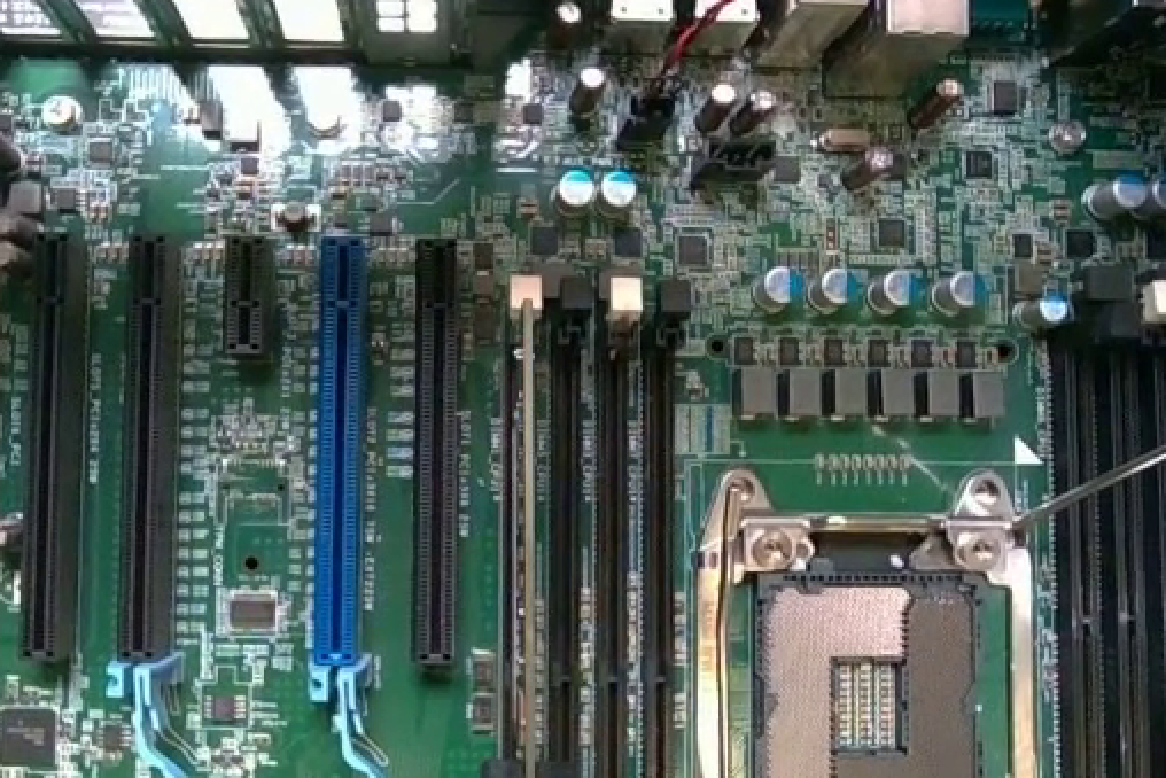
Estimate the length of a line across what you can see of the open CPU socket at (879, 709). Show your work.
True size ≈ 7.8 cm
Endpoints: (693, 708), (1035, 711)
Size in the image = sqrt((1035 - 693)^2 + (711 - 708)^2) = 342 px
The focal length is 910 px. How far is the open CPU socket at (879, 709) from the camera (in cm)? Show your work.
Distance from the camera = focal length * true size / size in the image = 910 * 7.8 / 342 = 20.8 cm
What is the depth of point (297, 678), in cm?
19.7
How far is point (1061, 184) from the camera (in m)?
0.208
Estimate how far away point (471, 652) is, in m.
0.198
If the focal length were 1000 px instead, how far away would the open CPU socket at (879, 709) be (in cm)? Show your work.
Distance from the camera = focal length * true size / size in the image = 1000 * 7.8 / 342 = 22.8 cm
